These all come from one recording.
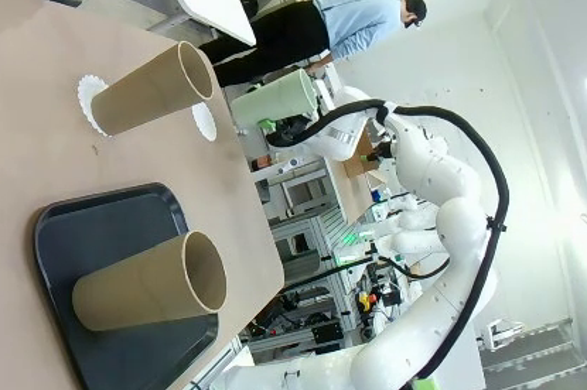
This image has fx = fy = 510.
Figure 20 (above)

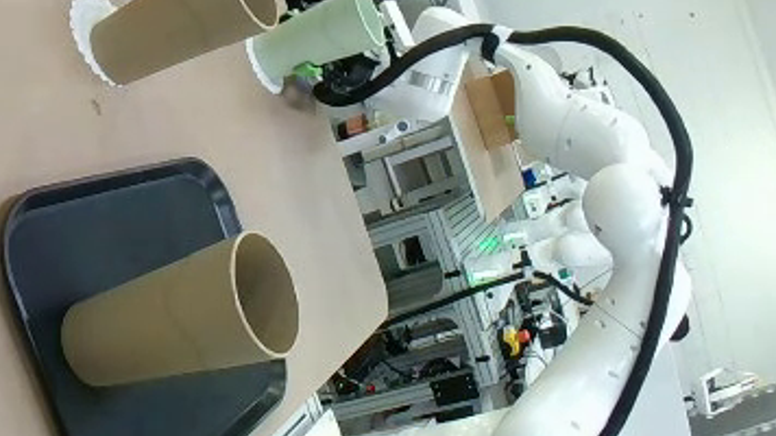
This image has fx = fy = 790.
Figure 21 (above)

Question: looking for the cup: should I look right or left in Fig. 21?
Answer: left

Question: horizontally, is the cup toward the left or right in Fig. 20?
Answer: left

